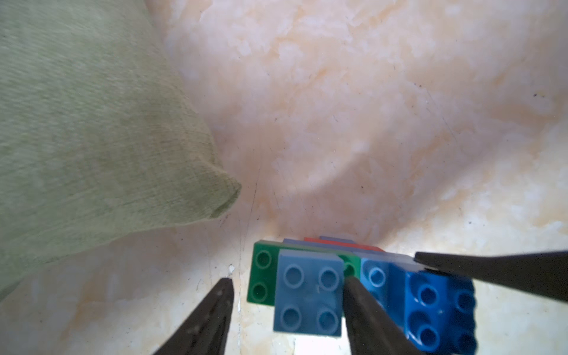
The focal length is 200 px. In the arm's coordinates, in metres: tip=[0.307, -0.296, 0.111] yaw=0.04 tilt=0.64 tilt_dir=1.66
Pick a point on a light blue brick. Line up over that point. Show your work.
Light blue brick: pixel (308, 294)
Where the gripper would land: (287, 288)
Error right in the picture ≈ 0.010 m
Error up in the picture ≈ -0.001 m
Picture right, in the arm's axes = (cos(yaw), sin(yaw)) = (cos(0.04), sin(0.04)) = (0.999, 0.040)
Picture up, in the arm's axes = (-sin(yaw), cos(yaw)) = (-0.040, 0.999)
Move = error right × picture right + error up × picture up = 0.010 × (0.999, 0.040) + (-0.001) × (-0.040, 0.999) = (0.010, -0.001) m
New position = tip + move = (0.307, -0.296) + (0.010, -0.001) = (0.317, -0.297) m
Length of the move = √(0.010² + (-0.001)²) = 0.010 m
Lined up before moving (within 0.02 m)? 0.010 < 0.02, so yes
